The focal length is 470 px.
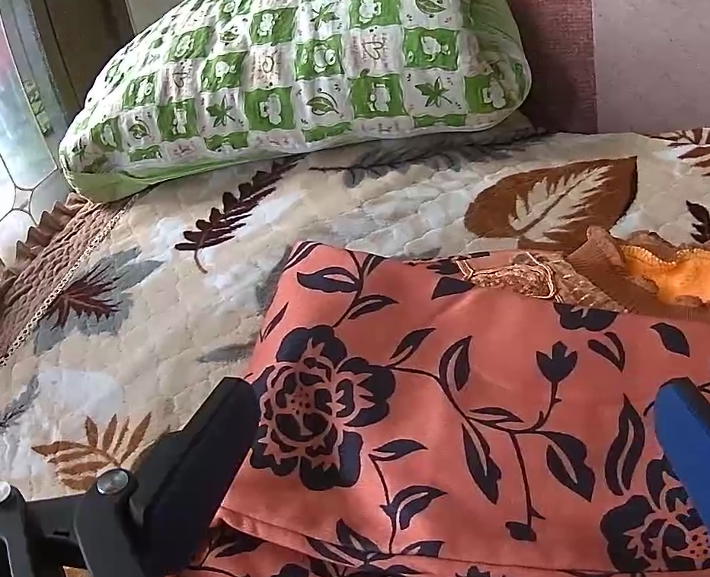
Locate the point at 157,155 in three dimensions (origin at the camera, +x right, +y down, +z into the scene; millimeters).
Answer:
(-204, -125, 427)

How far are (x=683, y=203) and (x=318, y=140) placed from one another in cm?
31.3

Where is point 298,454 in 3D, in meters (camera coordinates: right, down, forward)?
(-0.028, 0.076, 0.205)

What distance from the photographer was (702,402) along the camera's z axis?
0.269 feet

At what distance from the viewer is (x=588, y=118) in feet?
1.387

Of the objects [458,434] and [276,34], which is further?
[276,34]

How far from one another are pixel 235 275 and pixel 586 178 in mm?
289

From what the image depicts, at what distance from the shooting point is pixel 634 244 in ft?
0.841

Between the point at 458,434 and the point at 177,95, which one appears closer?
the point at 458,434

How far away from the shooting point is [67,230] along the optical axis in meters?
0.489

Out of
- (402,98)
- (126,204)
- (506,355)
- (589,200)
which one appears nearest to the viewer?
(506,355)

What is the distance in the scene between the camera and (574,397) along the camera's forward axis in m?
0.192

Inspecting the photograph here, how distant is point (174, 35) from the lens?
410 millimetres

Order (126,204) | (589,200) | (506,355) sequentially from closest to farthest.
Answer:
(506,355), (589,200), (126,204)

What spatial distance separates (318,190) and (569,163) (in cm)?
22.2

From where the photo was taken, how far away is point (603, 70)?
387mm

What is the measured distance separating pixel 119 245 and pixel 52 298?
0.297 ft

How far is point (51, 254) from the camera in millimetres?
454

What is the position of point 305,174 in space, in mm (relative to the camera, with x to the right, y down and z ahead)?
(-47, -103, 417)

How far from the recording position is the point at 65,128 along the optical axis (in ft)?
2.670

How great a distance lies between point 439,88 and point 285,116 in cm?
13.6

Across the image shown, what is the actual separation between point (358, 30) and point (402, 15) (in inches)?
1.55

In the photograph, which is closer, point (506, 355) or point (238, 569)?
point (238, 569)
